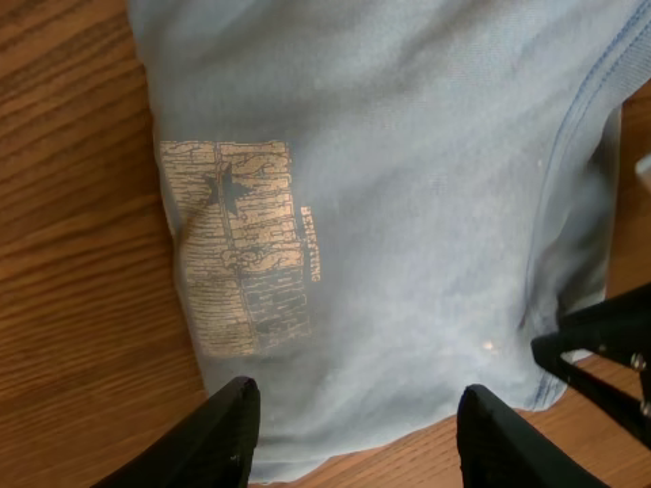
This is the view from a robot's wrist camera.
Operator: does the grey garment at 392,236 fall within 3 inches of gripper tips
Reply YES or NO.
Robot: NO.
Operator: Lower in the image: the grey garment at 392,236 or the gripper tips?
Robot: The gripper tips.
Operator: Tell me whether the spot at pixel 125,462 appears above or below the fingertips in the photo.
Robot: Below.
